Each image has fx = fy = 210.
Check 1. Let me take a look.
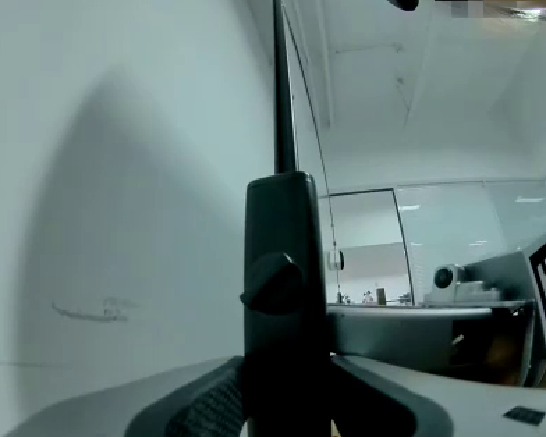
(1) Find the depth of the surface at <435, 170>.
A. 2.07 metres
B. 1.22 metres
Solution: A
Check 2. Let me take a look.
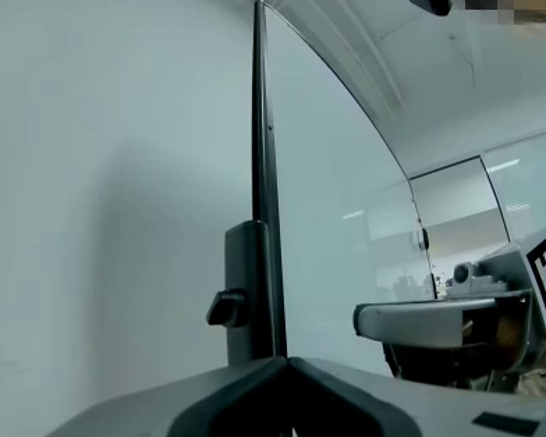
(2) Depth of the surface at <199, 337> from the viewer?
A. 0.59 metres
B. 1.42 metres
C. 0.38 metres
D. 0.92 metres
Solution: C
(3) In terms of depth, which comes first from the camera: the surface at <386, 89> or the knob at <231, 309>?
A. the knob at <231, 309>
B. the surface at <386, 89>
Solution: A
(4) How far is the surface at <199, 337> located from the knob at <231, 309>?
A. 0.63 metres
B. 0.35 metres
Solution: B
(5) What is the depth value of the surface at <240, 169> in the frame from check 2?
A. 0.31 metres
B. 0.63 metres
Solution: B
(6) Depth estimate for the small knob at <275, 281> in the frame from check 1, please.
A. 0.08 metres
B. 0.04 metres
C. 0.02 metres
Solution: A
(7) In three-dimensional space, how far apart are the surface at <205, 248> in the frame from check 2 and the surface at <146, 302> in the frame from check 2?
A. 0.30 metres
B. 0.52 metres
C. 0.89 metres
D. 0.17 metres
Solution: D
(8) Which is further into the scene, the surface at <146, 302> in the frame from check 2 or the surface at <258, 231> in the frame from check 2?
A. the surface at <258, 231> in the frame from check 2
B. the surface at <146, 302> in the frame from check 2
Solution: B
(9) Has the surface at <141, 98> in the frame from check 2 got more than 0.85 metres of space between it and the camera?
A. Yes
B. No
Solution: B
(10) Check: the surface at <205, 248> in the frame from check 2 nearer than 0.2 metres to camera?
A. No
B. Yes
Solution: A
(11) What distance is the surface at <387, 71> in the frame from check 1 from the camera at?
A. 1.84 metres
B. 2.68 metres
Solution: A
